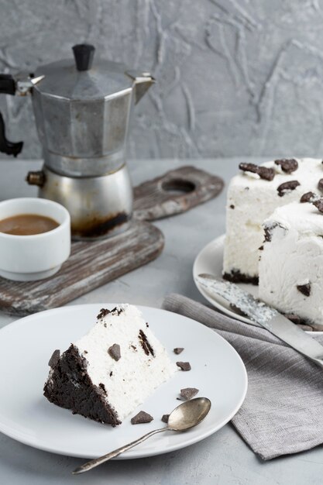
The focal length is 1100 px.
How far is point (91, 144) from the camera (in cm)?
111.1
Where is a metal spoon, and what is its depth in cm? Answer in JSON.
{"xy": [174, 424], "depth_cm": 84.3}
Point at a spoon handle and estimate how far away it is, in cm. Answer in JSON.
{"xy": [115, 452], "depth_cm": 79.9}
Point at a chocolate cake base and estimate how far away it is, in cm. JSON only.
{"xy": [77, 388], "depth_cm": 85.4}
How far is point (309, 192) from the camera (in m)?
1.04
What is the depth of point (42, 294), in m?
1.05
